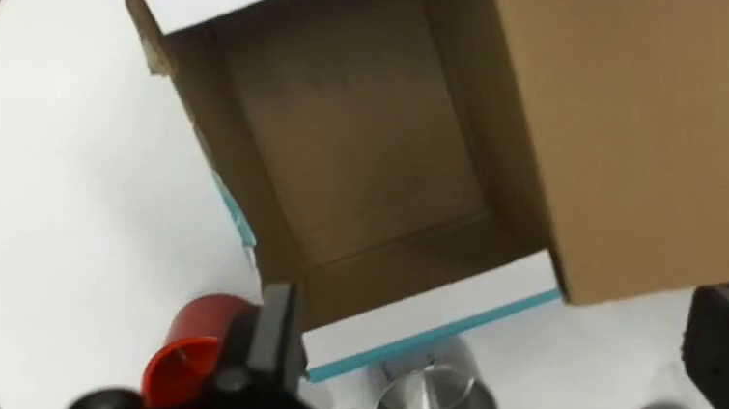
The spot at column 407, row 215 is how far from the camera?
That's 0.530 m.
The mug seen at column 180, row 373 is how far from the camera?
That's 0.530 m.
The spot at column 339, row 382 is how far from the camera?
That's 0.575 m.
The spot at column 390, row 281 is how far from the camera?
That's 0.425 m.
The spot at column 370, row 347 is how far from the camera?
That's 0.384 m.
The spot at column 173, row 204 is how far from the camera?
That's 0.523 m.
